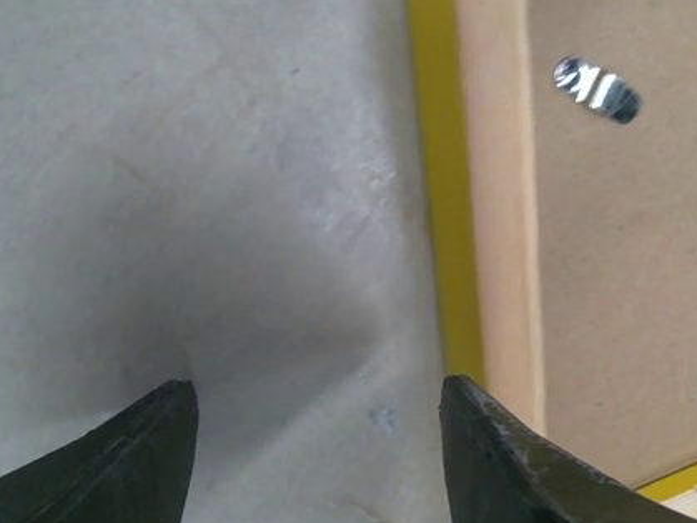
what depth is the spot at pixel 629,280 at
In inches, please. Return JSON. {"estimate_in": 6.9}
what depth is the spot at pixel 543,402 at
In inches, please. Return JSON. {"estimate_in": 7.0}
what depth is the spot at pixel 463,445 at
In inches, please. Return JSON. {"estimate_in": 4.7}
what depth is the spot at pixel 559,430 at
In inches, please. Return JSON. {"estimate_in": 7.2}
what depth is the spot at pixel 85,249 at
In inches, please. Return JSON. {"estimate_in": 5.4}
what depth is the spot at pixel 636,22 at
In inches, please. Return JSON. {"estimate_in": 6.0}
